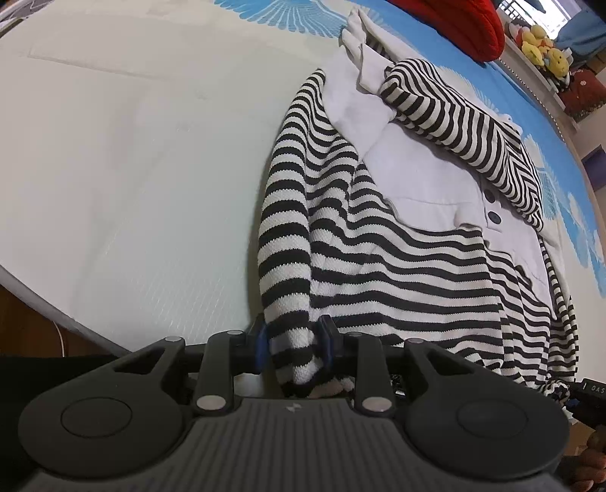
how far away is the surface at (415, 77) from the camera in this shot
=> about 27.1cm
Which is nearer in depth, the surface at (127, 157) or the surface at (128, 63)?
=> the surface at (127, 157)
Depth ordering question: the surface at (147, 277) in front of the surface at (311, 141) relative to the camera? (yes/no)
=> yes
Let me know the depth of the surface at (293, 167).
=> about 17.9cm
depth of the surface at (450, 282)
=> about 22.2cm
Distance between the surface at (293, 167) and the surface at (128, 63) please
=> about 22.1cm
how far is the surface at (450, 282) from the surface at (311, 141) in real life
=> about 17.2cm
